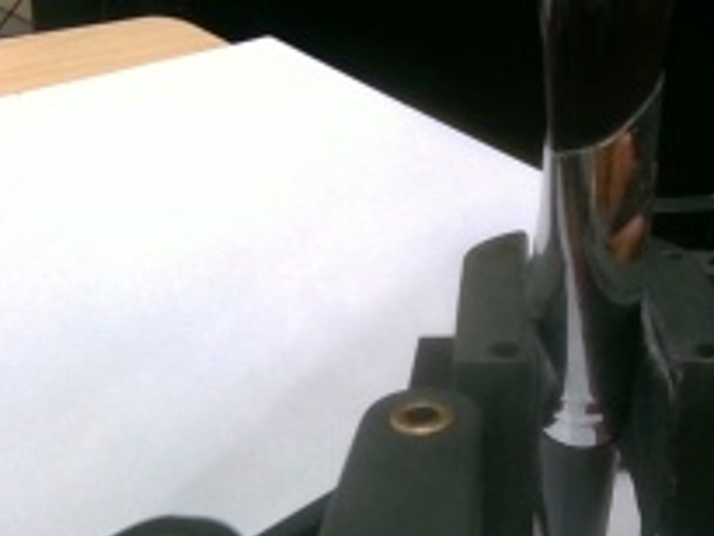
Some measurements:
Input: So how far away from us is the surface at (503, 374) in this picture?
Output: Its depth is about 76 millimeters.
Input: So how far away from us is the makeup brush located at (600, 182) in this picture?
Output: Its depth is about 74 millimeters.
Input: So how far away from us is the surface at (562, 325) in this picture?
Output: Its depth is about 83 millimeters.
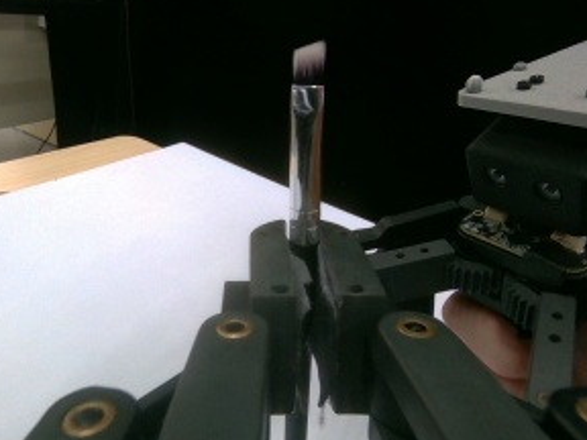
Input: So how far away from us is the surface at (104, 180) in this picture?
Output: Its depth is about 458 millimeters.
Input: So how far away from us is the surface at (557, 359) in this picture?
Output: Its depth is about 133 millimeters.
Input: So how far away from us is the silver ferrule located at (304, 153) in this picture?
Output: Its depth is about 92 millimeters.
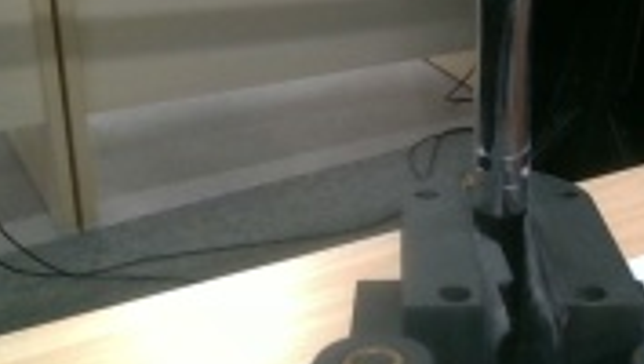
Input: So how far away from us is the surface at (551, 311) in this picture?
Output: Its depth is about 77 millimeters.
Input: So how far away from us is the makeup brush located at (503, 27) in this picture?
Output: Its depth is about 88 millimeters.
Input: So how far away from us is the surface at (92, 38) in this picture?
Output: Its depth is about 1380 millimeters.
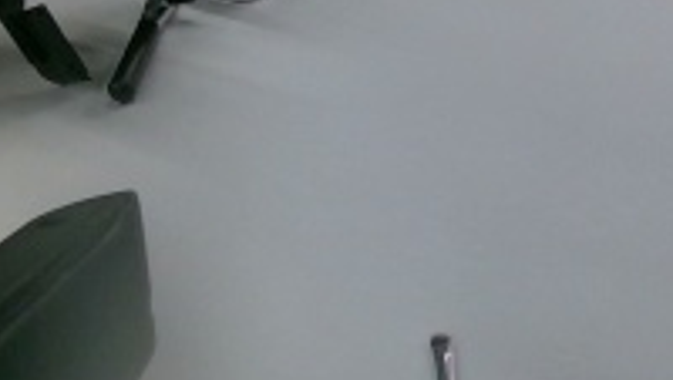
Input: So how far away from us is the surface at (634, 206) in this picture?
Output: Its depth is about 245 millimeters.
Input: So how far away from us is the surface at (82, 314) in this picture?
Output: Its depth is about 77 millimeters.
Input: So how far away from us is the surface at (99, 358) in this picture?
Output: Its depth is about 80 millimeters.
